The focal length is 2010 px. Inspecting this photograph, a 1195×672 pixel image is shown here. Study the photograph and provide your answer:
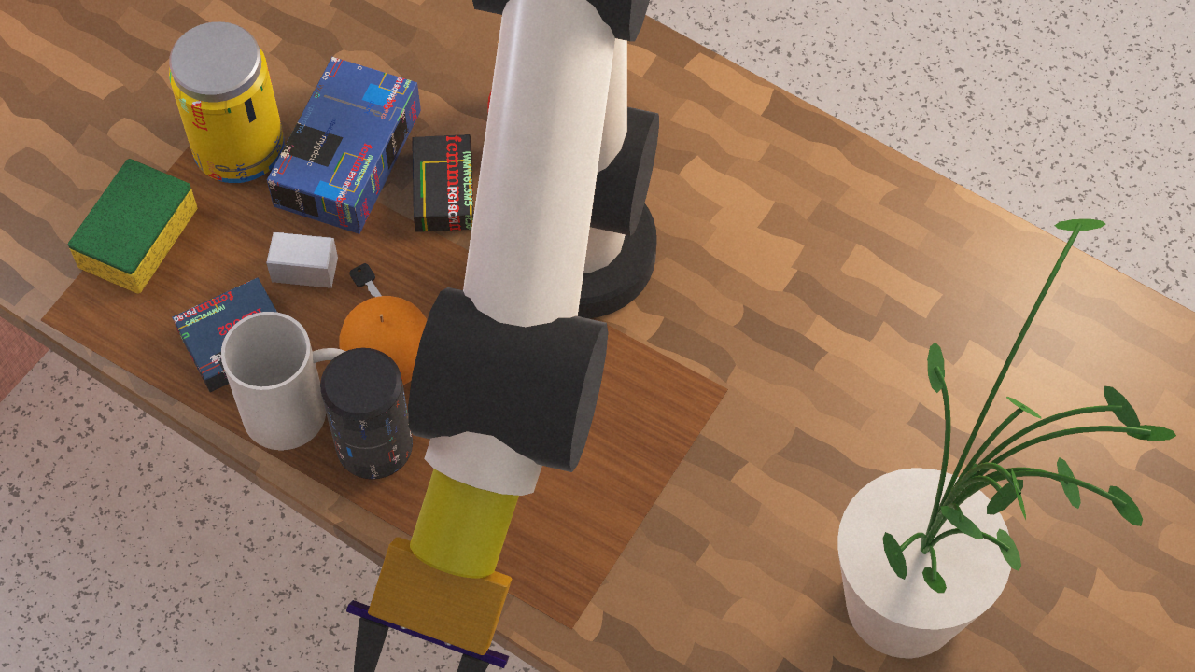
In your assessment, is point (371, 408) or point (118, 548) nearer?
point (371, 408)

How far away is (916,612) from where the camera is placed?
1531 millimetres

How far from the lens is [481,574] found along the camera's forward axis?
1.395 m

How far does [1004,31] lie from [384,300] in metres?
1.360

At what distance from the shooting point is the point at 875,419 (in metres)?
1.746

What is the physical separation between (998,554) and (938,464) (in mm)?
182

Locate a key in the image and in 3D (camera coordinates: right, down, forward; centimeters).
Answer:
(365,278), at (-20.9, -5.2, 180.8)

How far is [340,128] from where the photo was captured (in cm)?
183.4

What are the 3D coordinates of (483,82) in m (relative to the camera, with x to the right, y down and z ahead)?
(-0.109, -0.242, 1.917)

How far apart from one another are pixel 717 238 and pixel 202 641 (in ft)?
2.943

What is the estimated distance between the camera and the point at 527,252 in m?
1.360

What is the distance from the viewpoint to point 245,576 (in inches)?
94.38

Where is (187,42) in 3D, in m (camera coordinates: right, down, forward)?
(-0.360, -0.258, 1.761)

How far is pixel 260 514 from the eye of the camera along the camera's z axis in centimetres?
243.6

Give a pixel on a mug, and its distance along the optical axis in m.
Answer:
(273,362), 1.735 m

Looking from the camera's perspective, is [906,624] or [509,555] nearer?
[906,624]

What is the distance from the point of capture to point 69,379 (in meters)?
2.524

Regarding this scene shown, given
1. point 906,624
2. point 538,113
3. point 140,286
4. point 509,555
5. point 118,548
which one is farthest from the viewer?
point 118,548

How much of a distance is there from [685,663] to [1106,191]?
4.178 ft
